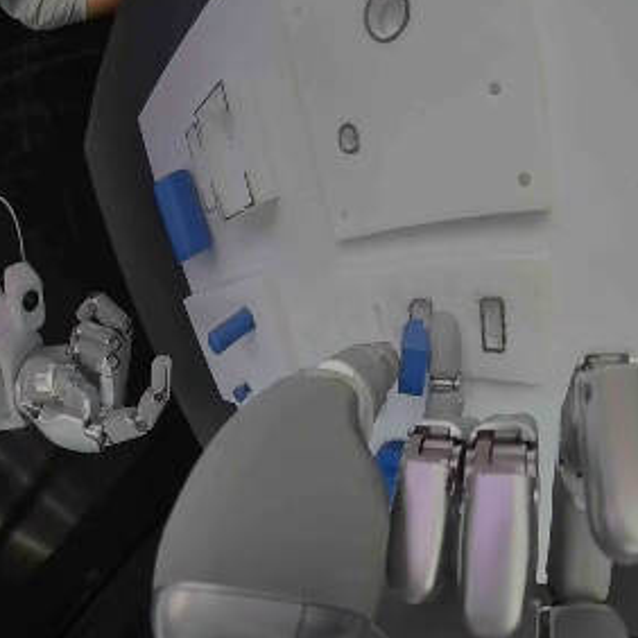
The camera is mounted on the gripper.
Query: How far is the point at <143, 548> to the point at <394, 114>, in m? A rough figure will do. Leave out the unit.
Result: 1.00
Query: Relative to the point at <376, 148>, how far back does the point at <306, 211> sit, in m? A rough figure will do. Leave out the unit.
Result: 0.05
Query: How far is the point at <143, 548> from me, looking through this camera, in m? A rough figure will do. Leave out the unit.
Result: 0.73
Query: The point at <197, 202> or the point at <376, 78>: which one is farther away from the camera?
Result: point at <197, 202>
